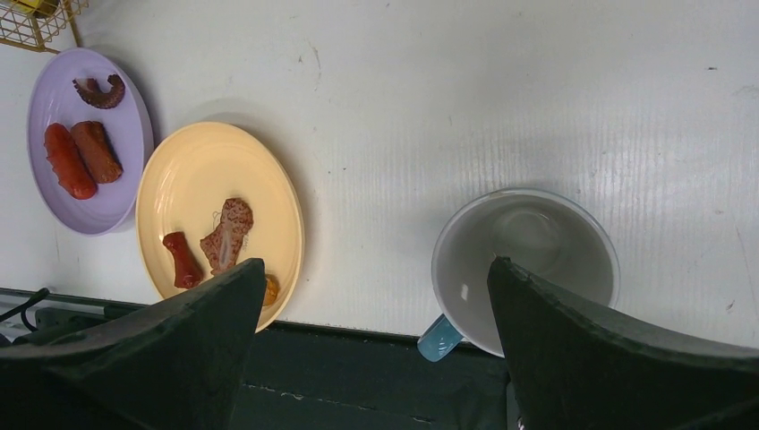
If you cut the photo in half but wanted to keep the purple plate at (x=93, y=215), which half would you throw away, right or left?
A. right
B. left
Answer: A.
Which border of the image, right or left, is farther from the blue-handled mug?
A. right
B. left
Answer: B.
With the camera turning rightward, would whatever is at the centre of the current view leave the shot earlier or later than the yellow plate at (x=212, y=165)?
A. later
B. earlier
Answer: A.
